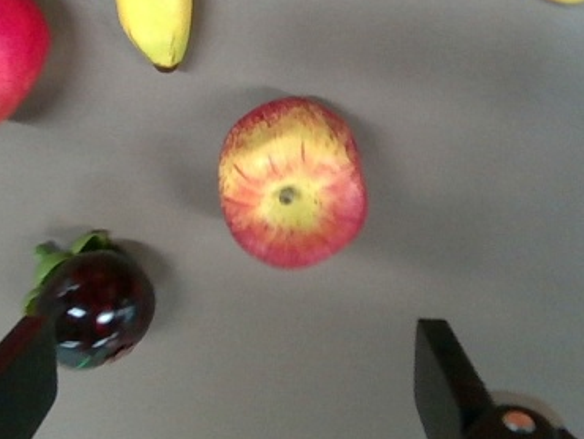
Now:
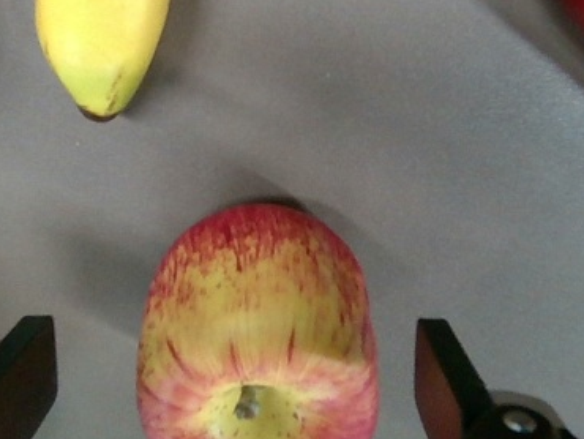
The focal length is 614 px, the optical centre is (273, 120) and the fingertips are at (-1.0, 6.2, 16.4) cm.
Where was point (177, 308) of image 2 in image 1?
[237, 150]
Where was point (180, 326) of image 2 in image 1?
[240, 156]
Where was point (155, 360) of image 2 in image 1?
[229, 179]
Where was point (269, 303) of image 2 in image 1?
[287, 133]
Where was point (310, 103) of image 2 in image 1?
[293, 33]
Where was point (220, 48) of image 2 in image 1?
[230, 16]
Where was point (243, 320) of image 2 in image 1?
[274, 144]
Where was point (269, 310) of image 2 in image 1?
[287, 136]
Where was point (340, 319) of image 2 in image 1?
[330, 137]
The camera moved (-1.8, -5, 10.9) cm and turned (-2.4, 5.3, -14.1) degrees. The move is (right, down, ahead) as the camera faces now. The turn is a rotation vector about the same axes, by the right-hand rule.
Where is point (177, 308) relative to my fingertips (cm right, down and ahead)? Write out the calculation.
Match in image 1: (237, 150)
Lens distortion: small
Without the rotation = (237, 150) rotated by (2.4, -5.3, 14.1) degrees = (177, 108)
Parallax in y = 108 - 308 = -200 px
Pixels from centre = 108 - 120 = -12 px
Depth = (focal length · move down - pixels from centre · move ahead) / parallax = (614 · (-5) - (-12) · 10.9) / (-200) = (-3070 - (-130.8)) / (-200) = -2939.2 / (-200) = 14.7 cm
Right of the camera = (x - centre x) · depth / focal length = (177 - 273) · 14.7 / 614 = -2.3 cm
Down from the camera = (y - centre y) · depth / focal length = (308 - 120) · 14.7 / 614 = 4.5 cm
Offset = (right, down, depth) - fingertips = (-2.3, 4.5, 14.7) - (-1.0, 6.2, 16.4) = (-1.3, -1.7, -1.7) cm
If I closed now, would that point be between the fingertips? no
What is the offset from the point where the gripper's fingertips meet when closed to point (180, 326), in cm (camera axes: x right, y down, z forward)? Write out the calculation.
Match in image 1: (240, 156)
Lens distortion: small
Without the rotation = (240, 156) rotated by (2.4, -5.3, 14.1) degrees = (179, 115)
Parallax in y = 115 - 326 = -211 px
Pixels from centre = 115 - 120 = -5 px
Depth = (focal length · move down - pixels from centre · move ahead) / parallax = (614 · (-5) - (-5) · 10.9) / (-211) = (-3070 - (-54.5)) / (-211) = -3015.5 / (-211) = 14.3 cm
Right of the camera = (x - centre x) · depth / focal length = (180 - 273) · 14.3 / 614 = -2.2 cm
Down from the camera = (y - centre y) · depth / focal length = (326 - 120) · 14.3 / 614 = 4.8 cm
Offset = (right, down, depth) - fingertips = (-2.2, 4.8, 14.3) - (-1.0, 6.2, 16.4) = (-1.2, -1.4, -2.1) cm
If I closed now, would that point be between the fingertips? maybe
